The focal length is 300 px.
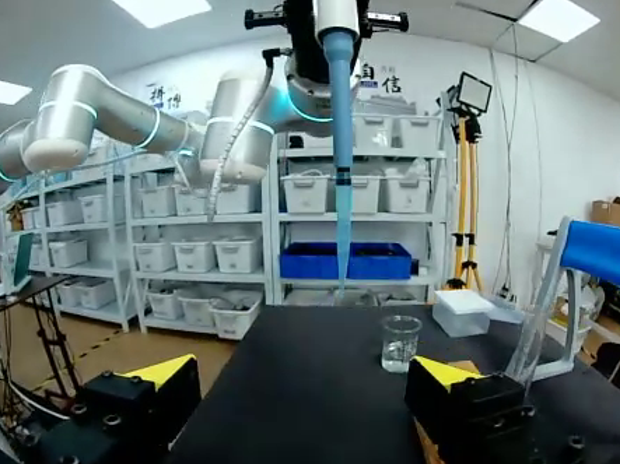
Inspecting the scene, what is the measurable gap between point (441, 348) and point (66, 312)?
3.54m

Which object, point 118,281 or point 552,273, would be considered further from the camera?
point 118,281

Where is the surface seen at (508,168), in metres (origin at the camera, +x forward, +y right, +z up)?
(2.196, 1.794, 0.615)

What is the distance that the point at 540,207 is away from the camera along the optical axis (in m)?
2.22

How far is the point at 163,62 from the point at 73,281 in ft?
8.10

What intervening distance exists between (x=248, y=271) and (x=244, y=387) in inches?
64.71

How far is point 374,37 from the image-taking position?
7.262ft

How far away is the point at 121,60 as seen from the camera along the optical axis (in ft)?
7.26

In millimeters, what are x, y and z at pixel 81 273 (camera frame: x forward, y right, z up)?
(2123, -2120, -334)

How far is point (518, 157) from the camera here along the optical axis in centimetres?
220.1

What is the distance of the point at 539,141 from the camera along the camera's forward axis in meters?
2.16

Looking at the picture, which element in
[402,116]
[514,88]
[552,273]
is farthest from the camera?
[514,88]

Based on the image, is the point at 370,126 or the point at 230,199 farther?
the point at 230,199

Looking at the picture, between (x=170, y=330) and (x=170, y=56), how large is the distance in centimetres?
267.3

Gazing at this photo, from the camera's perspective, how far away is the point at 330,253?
7.224ft

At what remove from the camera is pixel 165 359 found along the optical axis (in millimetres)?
1724

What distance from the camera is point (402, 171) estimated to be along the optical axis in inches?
69.09

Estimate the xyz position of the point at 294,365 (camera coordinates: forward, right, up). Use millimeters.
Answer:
(472, -26, -230)

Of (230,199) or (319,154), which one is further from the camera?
(230,199)

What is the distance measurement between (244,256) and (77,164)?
163.1 centimetres

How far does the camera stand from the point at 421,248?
2350mm

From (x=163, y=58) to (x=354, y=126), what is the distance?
2180 millimetres

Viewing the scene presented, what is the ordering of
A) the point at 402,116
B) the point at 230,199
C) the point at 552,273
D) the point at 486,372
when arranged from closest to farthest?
the point at 552,273, the point at 486,372, the point at 402,116, the point at 230,199
